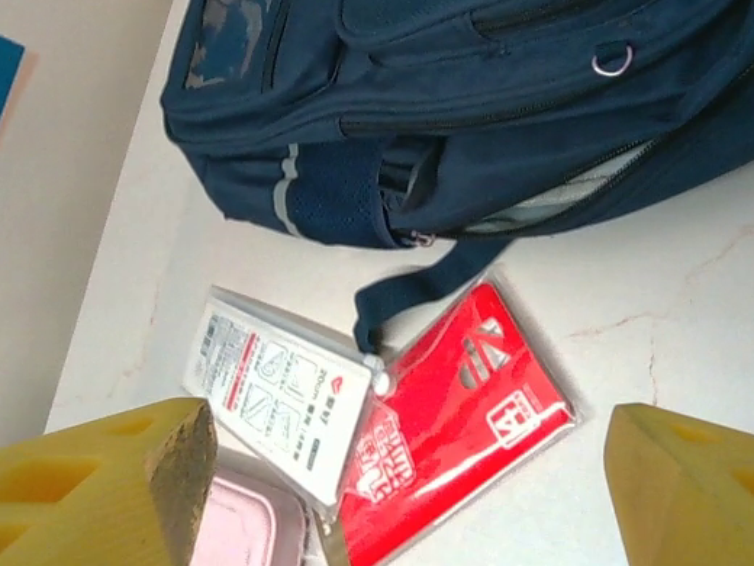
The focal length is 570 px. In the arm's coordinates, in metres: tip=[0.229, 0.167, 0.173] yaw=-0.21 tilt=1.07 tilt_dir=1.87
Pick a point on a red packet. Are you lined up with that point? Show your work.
Red packet: at (474, 404)
Spot straight below the gripper: (700, 451)
Error right in the picture ≈ -0.093 m
Error up in the picture ≈ 0.021 m
Picture right, in the arm's axes = (cos(yaw), sin(yaw)) = (cos(-0.21), sin(-0.21)) = (0.978, -0.208)
Picture up, in the arm's axes = (-sin(yaw), cos(yaw)) = (0.208, 0.978)
Move = error right * picture right + error up * picture up = -0.093 * (0.978, -0.208) + 0.021 * (0.208, 0.978) = (-0.087, 0.040) m
New position = tip + move = (0.229, 0.167) + (-0.087, 0.040) = (0.142, 0.207) m
Distance to move = sqrt((-0.087)^2 + 0.040^2) = 0.096 m
Lined up (within 0.02 m)? 0.096 >= 0.02, so no
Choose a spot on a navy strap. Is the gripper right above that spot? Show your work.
Navy strap: at (384, 299)
Spot straight below the gripper: (700, 451)
Error right in the picture ≈ -0.142 m
Error up in the picture ≈ 0.077 m
Picture right, in the arm's axes = (cos(yaw), sin(yaw)) = (cos(-0.21), sin(-0.21)) = (0.978, -0.208)
Picture up, in the arm's axes = (-sin(yaw), cos(yaw)) = (0.208, 0.978)
Move = error right * picture right + error up * picture up = -0.142 * (0.978, -0.208) + 0.077 * (0.208, 0.978) = (-0.123, 0.105) m
New position = tip + move = (0.229, 0.167) + (-0.123, 0.105) = (0.106, 0.272) m
Distance to move = sqrt((-0.123)^2 + 0.105^2) = 0.162 m
Lined up (within 0.02 m)? 0.162 >= 0.02, so no
